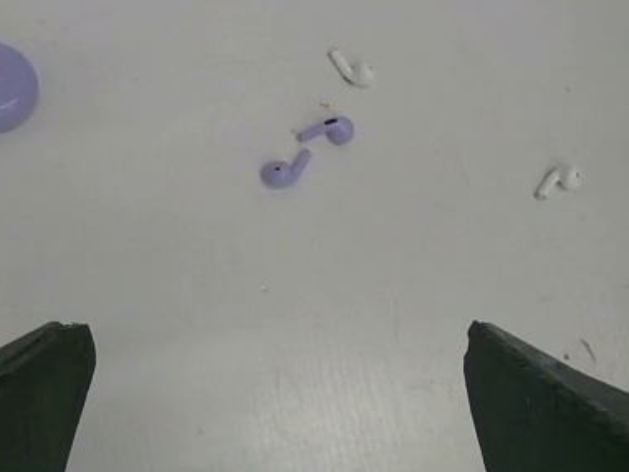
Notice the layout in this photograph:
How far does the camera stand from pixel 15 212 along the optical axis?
1.111ft

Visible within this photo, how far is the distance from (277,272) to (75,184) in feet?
0.399

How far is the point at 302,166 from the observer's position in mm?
383

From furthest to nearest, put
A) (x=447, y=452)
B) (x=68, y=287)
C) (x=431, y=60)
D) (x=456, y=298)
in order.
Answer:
(x=431, y=60) > (x=456, y=298) > (x=447, y=452) > (x=68, y=287)

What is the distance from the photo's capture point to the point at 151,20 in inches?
15.31

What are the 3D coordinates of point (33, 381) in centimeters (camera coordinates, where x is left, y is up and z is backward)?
(5.2, -2.7, -11.6)

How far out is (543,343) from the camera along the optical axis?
392 mm

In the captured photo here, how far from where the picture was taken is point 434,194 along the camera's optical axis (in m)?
0.402

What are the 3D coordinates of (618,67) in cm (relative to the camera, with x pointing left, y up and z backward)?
(-20.9, 11.6, -46.4)

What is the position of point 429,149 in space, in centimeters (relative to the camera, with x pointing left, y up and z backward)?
(-7.1, 5.3, -41.0)

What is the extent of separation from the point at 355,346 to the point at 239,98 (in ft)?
0.528

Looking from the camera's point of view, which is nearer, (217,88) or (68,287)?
(68,287)

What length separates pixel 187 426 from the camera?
0.330 meters

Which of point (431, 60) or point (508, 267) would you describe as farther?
point (431, 60)

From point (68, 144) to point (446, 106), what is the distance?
0.762 ft

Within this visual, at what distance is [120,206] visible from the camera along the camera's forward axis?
35.3 centimetres

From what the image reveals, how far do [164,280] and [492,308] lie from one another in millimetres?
192

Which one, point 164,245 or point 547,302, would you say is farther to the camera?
point 547,302

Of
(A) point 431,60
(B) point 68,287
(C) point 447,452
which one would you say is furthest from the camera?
(A) point 431,60

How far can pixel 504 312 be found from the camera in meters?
0.391

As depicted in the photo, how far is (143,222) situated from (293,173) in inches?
3.59

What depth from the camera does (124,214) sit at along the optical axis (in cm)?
35.3

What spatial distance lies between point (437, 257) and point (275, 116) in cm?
12.8
